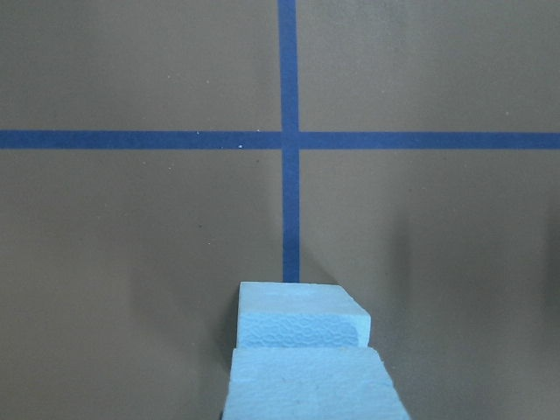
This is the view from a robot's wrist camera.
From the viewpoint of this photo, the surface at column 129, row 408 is 0.24 metres away.
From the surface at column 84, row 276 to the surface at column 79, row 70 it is 0.11 metres.
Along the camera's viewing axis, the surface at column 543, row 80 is 0.25 metres out.
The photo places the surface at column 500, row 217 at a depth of 0.25 metres.
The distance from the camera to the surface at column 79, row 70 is 0.22 metres.
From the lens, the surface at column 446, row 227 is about 0.25 metres away.
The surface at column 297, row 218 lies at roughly 0.24 metres from the camera.
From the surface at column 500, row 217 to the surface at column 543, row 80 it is 0.09 metres.
